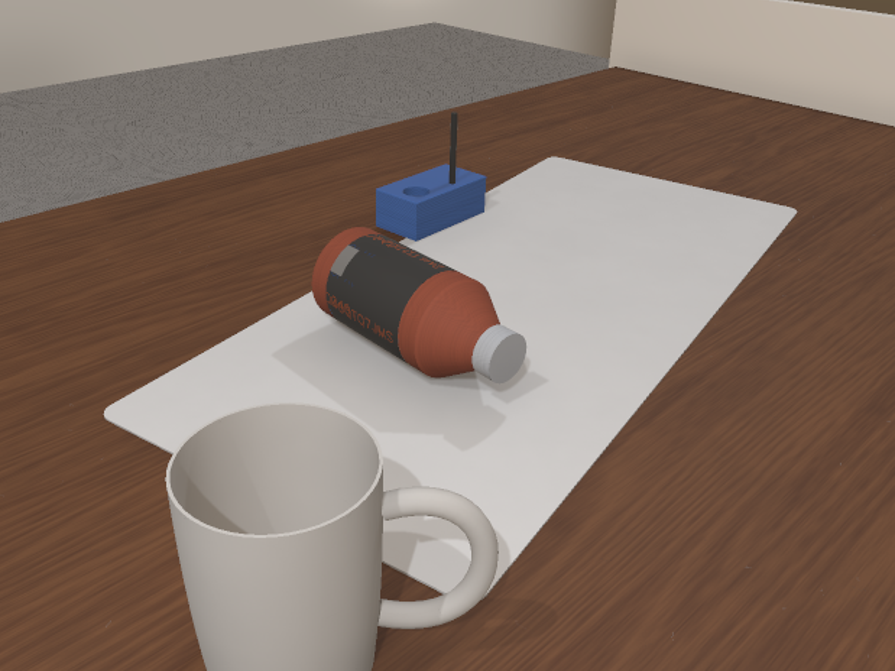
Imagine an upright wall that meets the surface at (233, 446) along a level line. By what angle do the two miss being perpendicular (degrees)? 89°.
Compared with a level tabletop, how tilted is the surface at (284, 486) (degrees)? 88°.
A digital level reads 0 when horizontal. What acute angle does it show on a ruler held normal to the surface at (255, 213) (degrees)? 90°.
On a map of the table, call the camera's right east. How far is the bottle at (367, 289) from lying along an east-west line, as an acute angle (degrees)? 47°.
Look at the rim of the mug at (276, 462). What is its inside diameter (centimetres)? 7.0 centimeters.
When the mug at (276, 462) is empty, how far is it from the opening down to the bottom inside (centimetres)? 8.8 centimeters.
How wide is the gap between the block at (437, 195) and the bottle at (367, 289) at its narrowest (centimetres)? 10.3 centimeters.
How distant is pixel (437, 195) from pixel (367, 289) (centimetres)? 20.2 centimeters.
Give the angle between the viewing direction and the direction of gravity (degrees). 60°.
